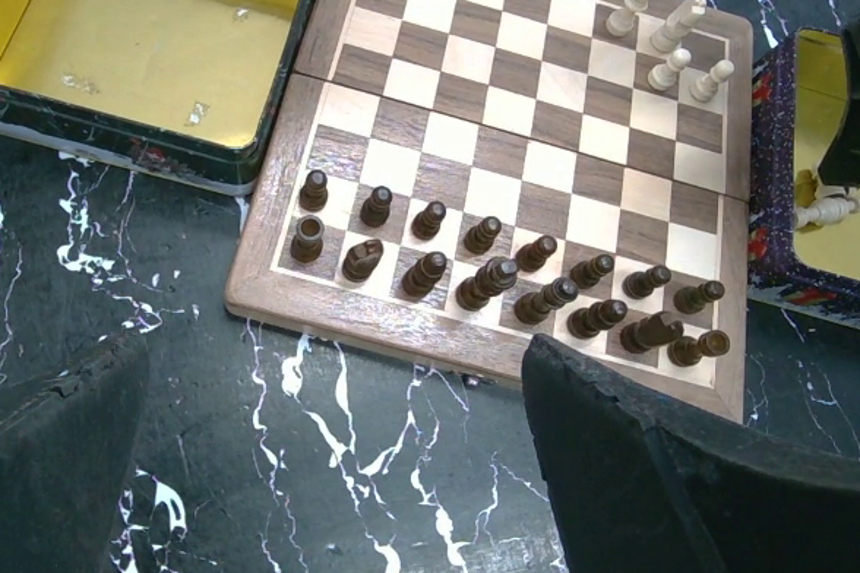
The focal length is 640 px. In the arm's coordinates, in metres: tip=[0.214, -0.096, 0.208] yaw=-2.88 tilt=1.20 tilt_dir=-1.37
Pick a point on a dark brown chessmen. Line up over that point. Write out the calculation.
Dark brown chessmen: pixel (495, 278)
Where the gripper would land: (288, 421)
Gap right in the picture ~ 0.093 m
Gap up in the picture ~ 0.063 m
Picture right, in the arm's axes = (cos(yaw), sin(yaw)) = (cos(-2.88), sin(-2.88)) = (-0.966, -0.259)
Picture up, in the arm's axes = (-sin(yaw), cos(yaw)) = (0.259, -0.966)
Move = gap right * picture right + gap up * picture up = 0.093 * (-0.966, -0.259) + 0.063 * (0.259, -0.966) = (-0.074, -0.085) m
Goal = tip + move = (0.214, -0.096) + (-0.074, -0.085) = (0.140, -0.181) m
Length of the move = sqrt((-0.074)**2 + (-0.085)**2) = 0.113 m
Already lined up (within 0.02 m)? 0.113 >= 0.02, so no
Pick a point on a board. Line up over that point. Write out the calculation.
Board: pixel (473, 103)
Where the gripper would land: (288, 421)
Gap right in the picture ~ 0.104 m
Gap up in the picture ~ 0.185 m
Picture right, in the arm's axes = (cos(yaw), sin(yaw)) = (cos(-2.88), sin(-2.88)) = (-0.966, -0.259)
Picture up, in the arm's axes = (-sin(yaw), cos(yaw)) = (0.259, -0.966)
Move = gap right * picture right + gap up * picture up = 0.104 * (-0.966, -0.259) + 0.185 * (0.259, -0.966) = (-0.053, -0.206) m
Goal = tip + move = (0.214, -0.096) + (-0.053, -0.206) = (0.161, -0.302) m
Length of the move = sqrt((-0.053)**2 + (-0.206)**2) = 0.213 m
Already lined up (within 0.02 m)? 0.213 >= 0.02, so no
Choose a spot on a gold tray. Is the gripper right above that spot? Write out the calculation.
Gold tray: pixel (125, 19)
Where the gripper would land: (288, 421)
Gap right in the picture ~ -0.109 m
Gap up in the picture ~ 0.243 m
Picture right, in the arm's axes = (cos(yaw), sin(yaw)) = (cos(-2.88), sin(-2.88)) = (-0.966, -0.259)
Picture up, in the arm's axes = (-sin(yaw), cos(yaw)) = (0.259, -0.966)
Move = gap right * picture right + gap up * picture up = -0.109 * (-0.966, -0.259) + 0.243 * (0.259, -0.966) = (0.168, -0.207) m
Goal = tip + move = (0.214, -0.096) + (0.168, -0.207) = (0.382, -0.303) m
Length of the move = sqrt(0.168**2 + (-0.207)**2) = 0.267 m
Lined up (within 0.02 m)? 0.267 >= 0.02, so no
